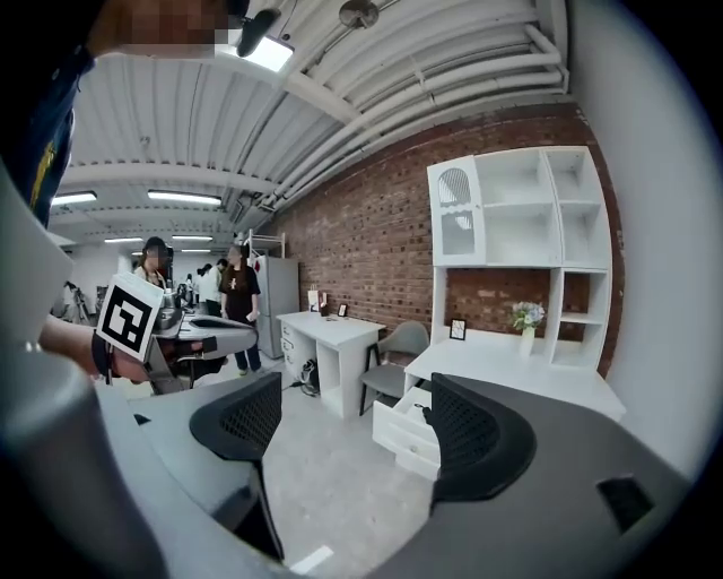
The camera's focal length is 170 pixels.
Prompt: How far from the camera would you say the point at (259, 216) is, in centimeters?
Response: About 303.2 cm.

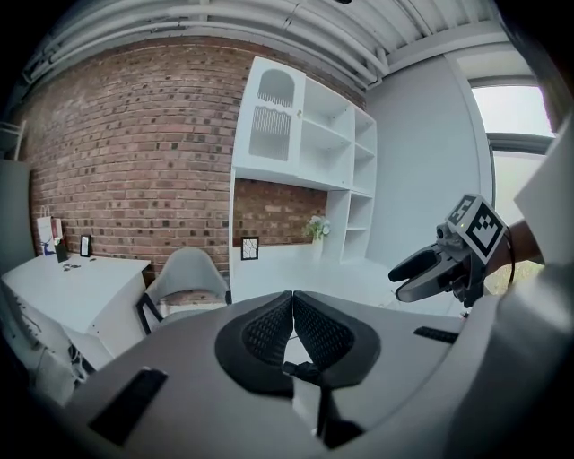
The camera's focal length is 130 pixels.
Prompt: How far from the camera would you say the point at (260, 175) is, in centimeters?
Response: About 65.5 cm.

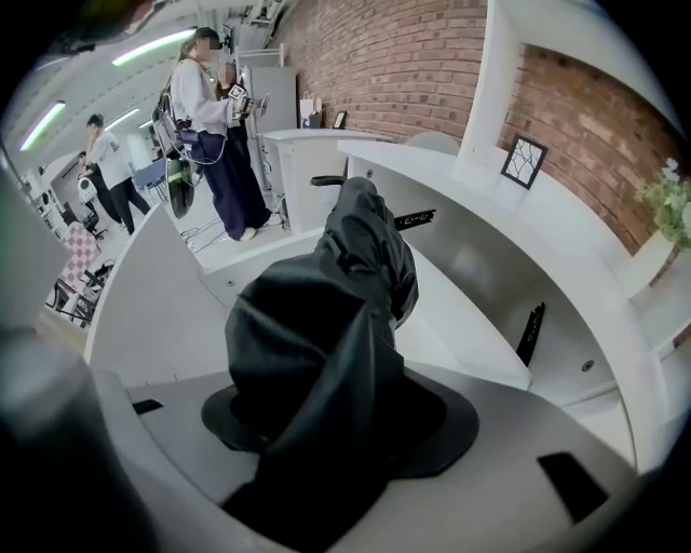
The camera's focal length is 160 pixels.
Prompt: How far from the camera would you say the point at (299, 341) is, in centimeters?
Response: About 6.0 cm.

